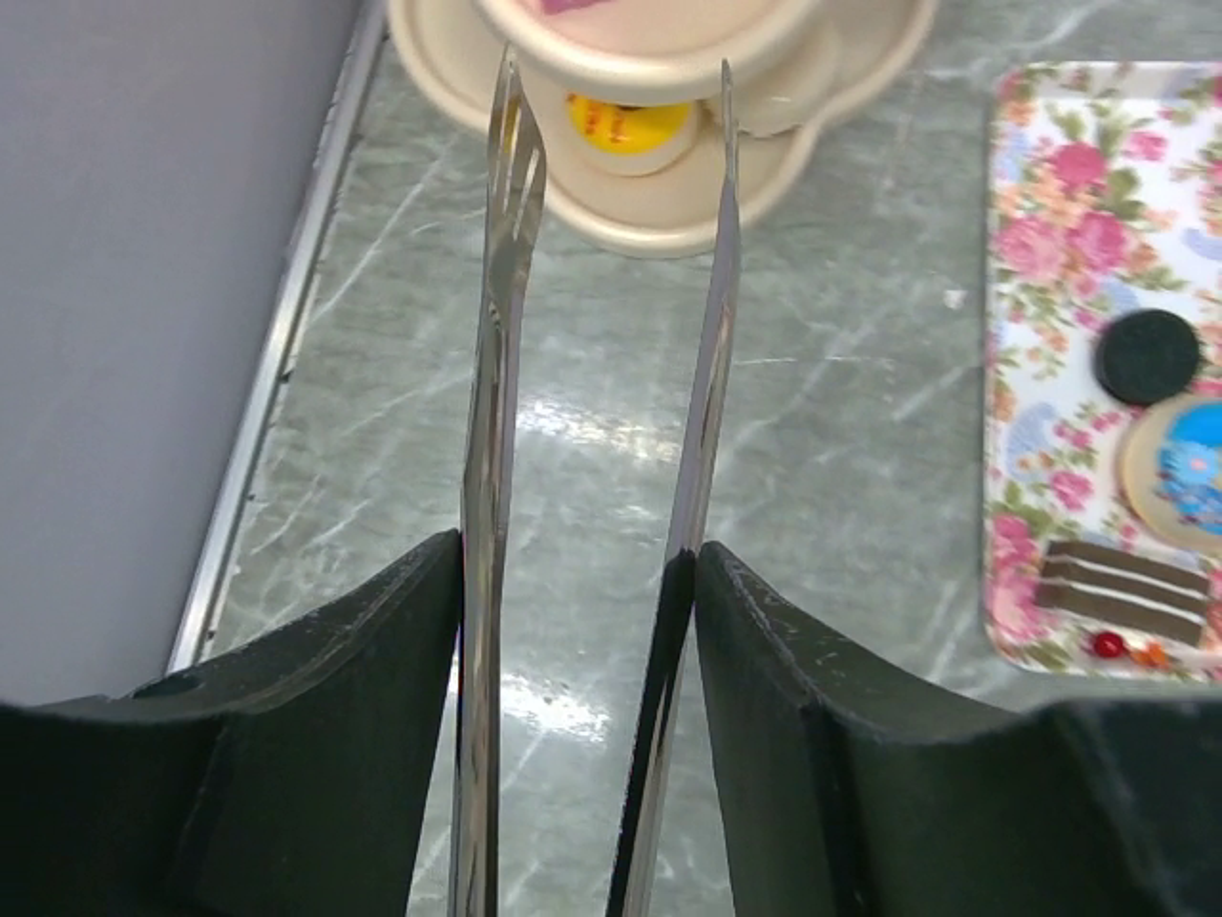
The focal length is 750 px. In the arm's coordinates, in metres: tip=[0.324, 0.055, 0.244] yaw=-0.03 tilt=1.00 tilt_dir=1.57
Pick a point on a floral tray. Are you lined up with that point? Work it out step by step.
Floral tray: pixel (1104, 211)
Going straight down, the gripper lands at: (623, 551)
Gap right in the image ≈ 0.241 m
Gap up in the image ≈ 0.170 m
Image right, in the arm's axes = (cos(yaw), sin(yaw)) = (cos(-0.03), sin(-0.03)) = (1.000, -0.030)
Image up, in the arm's axes = (-sin(yaw), cos(yaw)) = (0.030, 1.000)
Move = gap right × image right + gap up × image up = 0.241 × (1.000, -0.030) + 0.170 × (0.030, 1.000) = (0.246, 0.163) m
Target = tip + move = (0.324, 0.055) + (0.246, 0.163) = (0.570, 0.218) m
Length of the move = √(0.246² + 0.163²) = 0.295 m
Lined up (within 0.02 m)? 0.295 ≥ 0.02, so no
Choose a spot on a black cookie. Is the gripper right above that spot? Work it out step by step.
Black cookie: pixel (1148, 354)
Going straight down, the gripper lands at: (623, 551)
Gap right in the image ≈ 0.249 m
Gap up in the image ≈ 0.094 m
Image right, in the arm's axes = (cos(yaw), sin(yaw)) = (cos(-0.03), sin(-0.03)) = (1.000, -0.030)
Image up, in the arm's axes = (-sin(yaw), cos(yaw)) = (0.030, 1.000)
Move = gap right × image right + gap up × image up = 0.249 × (1.000, -0.030) + 0.094 × (0.030, 1.000) = (0.252, 0.087) m
Target = tip + move = (0.324, 0.055) + (0.252, 0.087) = (0.576, 0.142) m
Length of the move = √(0.252² + 0.087²) = 0.267 m
Lined up (within 0.02 m)? 0.267 ≥ 0.02, so no
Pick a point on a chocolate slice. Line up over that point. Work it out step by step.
Chocolate slice: pixel (1114, 587)
Going straight down, the gripper lands at: (623, 551)
Gap right in the image ≈ 0.222 m
Gap up in the image ≈ -0.014 m
Image right, in the arm's axes = (cos(yaw), sin(yaw)) = (cos(-0.03), sin(-0.03)) = (1.000, -0.030)
Image up, in the arm's axes = (-sin(yaw), cos(yaw)) = (0.030, 1.000)
Move = gap right × image right + gap up × image up = 0.222 × (1.000, -0.030) + (-0.014) × (0.030, 1.000) = (0.222, -0.021) m
Target = tip + move = (0.324, 0.055) + (0.222, -0.021) = (0.546, 0.034) m
Length of the move = √(0.222² + (-0.021)²) = 0.223 m
Lined up already (within 0.02 m)? 0.223 ≥ 0.02, so no
